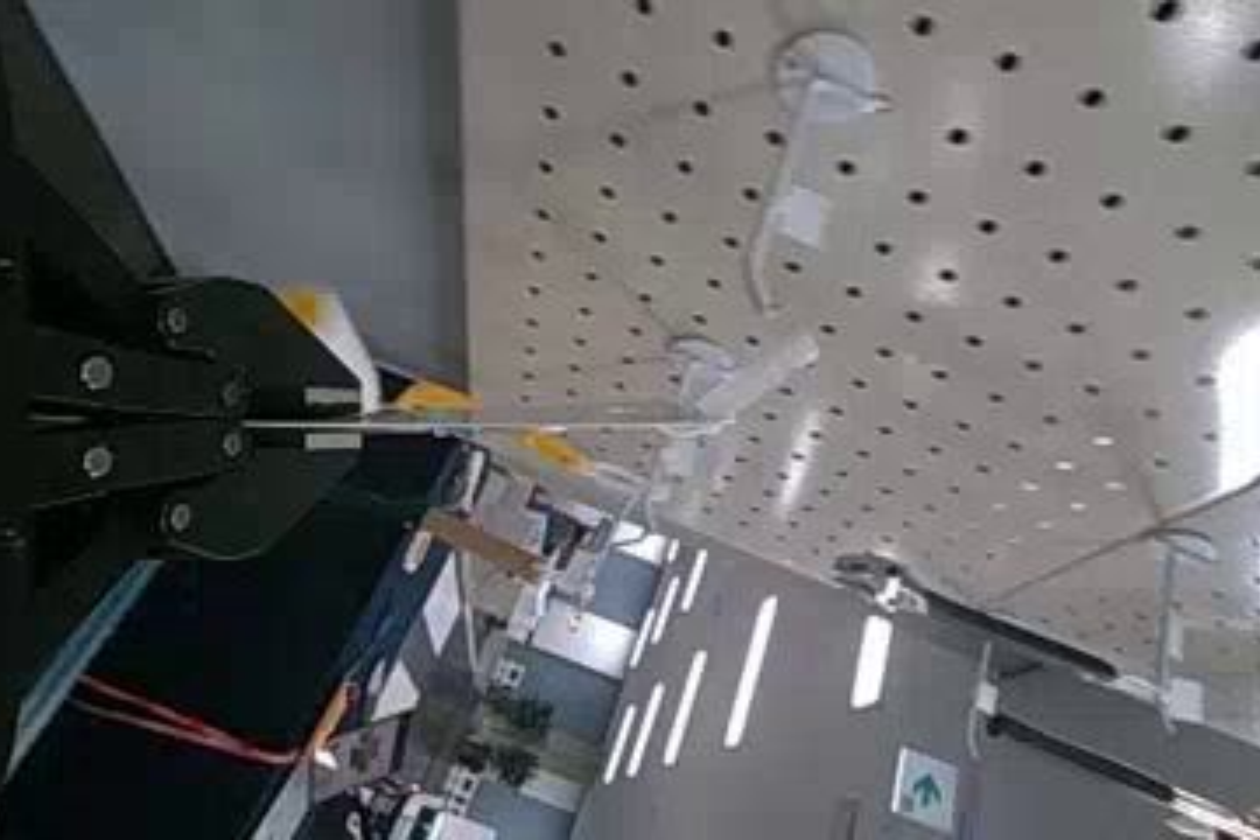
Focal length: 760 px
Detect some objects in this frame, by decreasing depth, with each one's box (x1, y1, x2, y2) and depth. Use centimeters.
1. white plastic hook: [1155, 528, 1218, 735], 40.9 cm
2. yellow plastic object: [280, 290, 326, 329], 32.5 cm
3. white plastic hook: [746, 32, 892, 318], 25.4 cm

